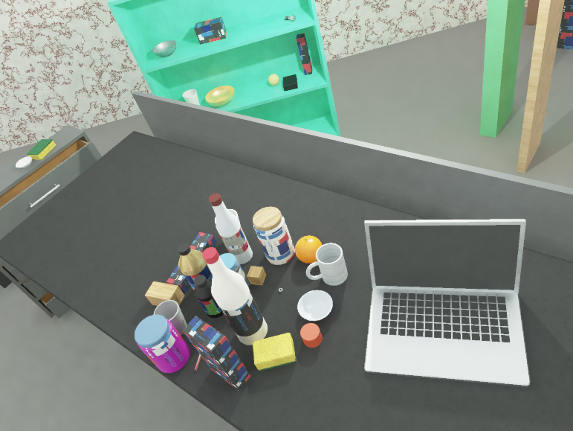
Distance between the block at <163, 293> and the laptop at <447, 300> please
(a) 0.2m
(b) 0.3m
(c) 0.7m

(c) 0.7m

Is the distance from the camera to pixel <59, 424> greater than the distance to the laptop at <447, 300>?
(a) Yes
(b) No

(a) Yes

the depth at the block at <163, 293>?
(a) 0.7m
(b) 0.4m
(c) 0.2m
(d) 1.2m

(d) 1.2m

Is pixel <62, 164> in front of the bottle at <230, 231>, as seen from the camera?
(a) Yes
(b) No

(b) No

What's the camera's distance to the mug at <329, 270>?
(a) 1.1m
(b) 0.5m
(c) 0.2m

(a) 1.1m

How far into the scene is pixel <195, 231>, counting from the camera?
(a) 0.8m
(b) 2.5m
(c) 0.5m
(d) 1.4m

(d) 1.4m

